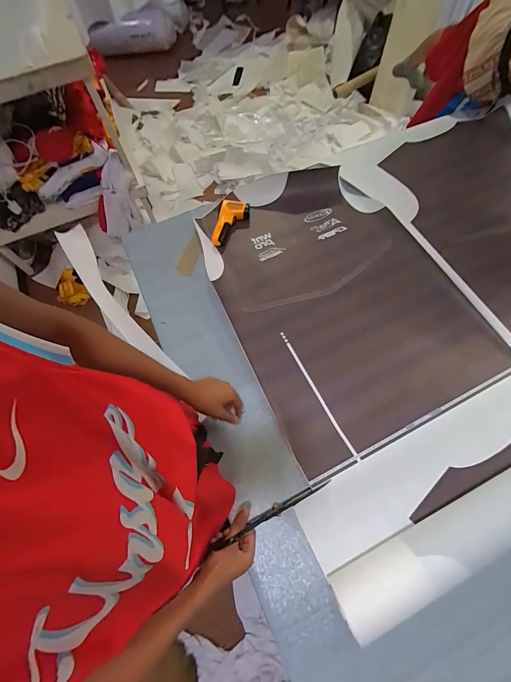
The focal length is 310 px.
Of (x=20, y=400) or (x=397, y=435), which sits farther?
(x=397, y=435)

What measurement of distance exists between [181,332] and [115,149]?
1.118 m

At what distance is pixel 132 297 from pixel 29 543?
1.525 m

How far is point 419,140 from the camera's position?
1.010m

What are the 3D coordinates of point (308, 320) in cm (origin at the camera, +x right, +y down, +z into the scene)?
(12.9, -4.9, 75.1)

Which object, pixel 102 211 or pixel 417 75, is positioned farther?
pixel 417 75

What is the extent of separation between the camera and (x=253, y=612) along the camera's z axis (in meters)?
1.053

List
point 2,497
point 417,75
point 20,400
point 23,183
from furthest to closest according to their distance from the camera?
point 417,75 → point 23,183 → point 20,400 → point 2,497

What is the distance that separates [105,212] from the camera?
4.705 ft

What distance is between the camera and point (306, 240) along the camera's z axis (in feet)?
2.808

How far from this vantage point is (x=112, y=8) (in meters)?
1.864

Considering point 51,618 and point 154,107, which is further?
point 154,107

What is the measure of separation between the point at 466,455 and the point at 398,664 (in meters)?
0.376

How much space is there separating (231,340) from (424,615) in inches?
24.74

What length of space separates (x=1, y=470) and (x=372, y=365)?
0.666 meters

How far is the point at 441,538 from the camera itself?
52.4 cm

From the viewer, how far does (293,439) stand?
650mm

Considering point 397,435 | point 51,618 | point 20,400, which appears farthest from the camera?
point 397,435

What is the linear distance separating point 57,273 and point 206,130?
50.90 inches

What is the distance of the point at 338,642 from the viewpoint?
52.3 cm

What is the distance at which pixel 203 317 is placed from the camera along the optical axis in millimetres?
751

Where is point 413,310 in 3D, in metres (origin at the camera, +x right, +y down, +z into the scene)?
(0.374, -0.072, 0.732)

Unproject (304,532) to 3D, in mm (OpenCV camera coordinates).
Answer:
(92, 358, 578)
